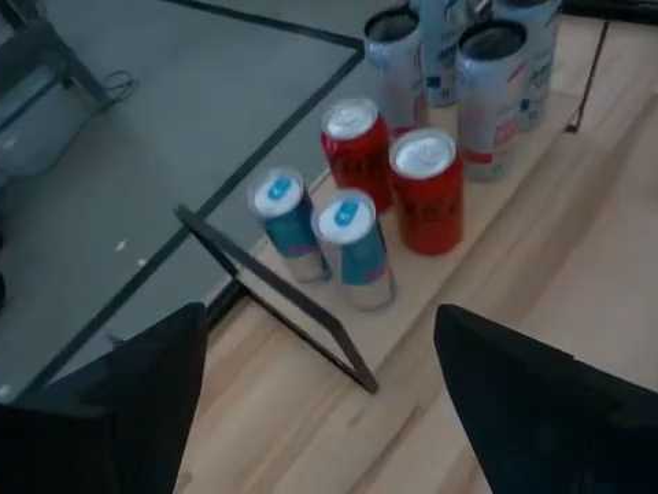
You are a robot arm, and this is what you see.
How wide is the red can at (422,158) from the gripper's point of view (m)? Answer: Around 0.057 m
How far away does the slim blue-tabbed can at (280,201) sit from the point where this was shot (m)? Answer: Around 0.387 m
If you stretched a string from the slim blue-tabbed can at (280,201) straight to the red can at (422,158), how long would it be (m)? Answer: Around 0.127 m
